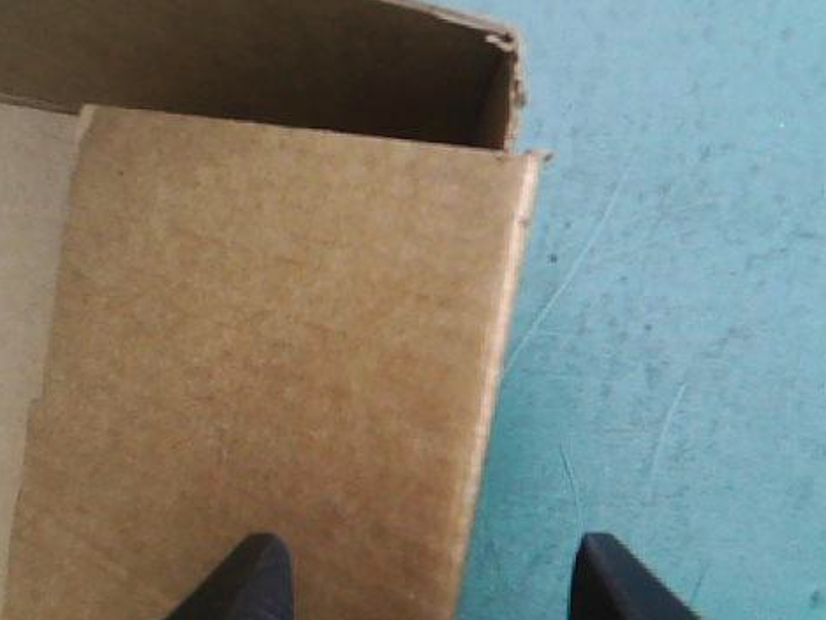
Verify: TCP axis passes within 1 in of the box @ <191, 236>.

No.

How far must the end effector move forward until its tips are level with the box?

About 2.0 in along the axis.

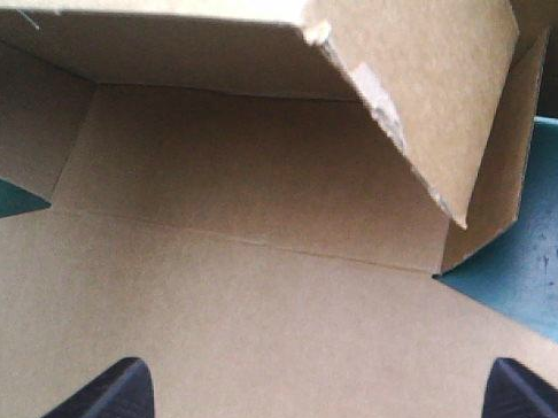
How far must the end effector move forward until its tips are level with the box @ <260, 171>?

About 9.7 in along the axis.

